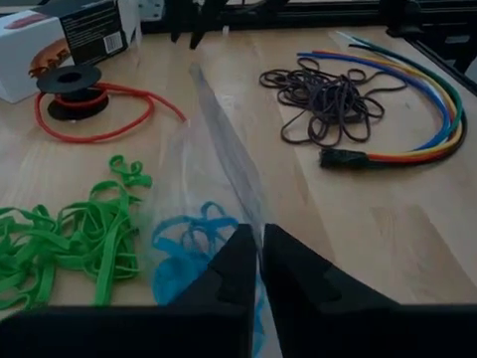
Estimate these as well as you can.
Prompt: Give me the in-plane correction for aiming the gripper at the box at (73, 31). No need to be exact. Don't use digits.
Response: twenty-one centimetres to the left, then ten centimetres up

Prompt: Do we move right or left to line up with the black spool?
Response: left

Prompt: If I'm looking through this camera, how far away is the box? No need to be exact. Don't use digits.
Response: forty centimetres

